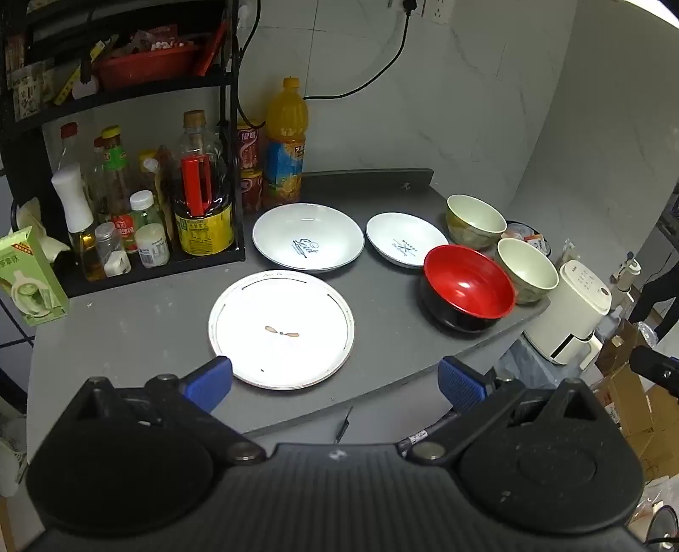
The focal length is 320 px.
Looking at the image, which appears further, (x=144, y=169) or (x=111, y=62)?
(x=144, y=169)

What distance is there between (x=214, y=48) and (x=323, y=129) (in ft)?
1.187

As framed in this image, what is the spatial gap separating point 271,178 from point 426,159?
1.546ft

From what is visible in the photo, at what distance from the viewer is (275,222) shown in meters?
0.586

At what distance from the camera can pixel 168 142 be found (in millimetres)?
503

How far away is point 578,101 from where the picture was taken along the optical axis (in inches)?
29.16

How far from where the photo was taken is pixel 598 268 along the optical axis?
0.857 m

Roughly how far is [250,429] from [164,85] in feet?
1.484

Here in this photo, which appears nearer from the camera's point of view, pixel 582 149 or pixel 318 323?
pixel 318 323

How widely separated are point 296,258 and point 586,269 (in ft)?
2.737

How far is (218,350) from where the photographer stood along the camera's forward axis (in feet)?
1.223

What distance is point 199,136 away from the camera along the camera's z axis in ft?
1.283

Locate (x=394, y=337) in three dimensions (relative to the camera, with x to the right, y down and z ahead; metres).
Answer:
(0.086, 0.079, 0.464)

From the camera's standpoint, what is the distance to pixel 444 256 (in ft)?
1.715

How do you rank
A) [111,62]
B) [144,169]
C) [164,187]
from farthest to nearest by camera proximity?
[164,187] > [144,169] > [111,62]

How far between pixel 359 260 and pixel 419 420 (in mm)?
486

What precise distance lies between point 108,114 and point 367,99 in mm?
545

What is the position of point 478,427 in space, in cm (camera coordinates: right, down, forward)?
(3.6, 3.6, 6.8)

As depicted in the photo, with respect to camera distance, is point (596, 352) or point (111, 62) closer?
point (111, 62)

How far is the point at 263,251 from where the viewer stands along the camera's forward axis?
20.18 inches

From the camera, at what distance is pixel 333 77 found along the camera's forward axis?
22.00 inches

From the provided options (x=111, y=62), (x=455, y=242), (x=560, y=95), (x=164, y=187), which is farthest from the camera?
(x=560, y=95)

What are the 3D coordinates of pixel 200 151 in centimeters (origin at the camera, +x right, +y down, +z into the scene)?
(-19.4, -19.0, 39.5)
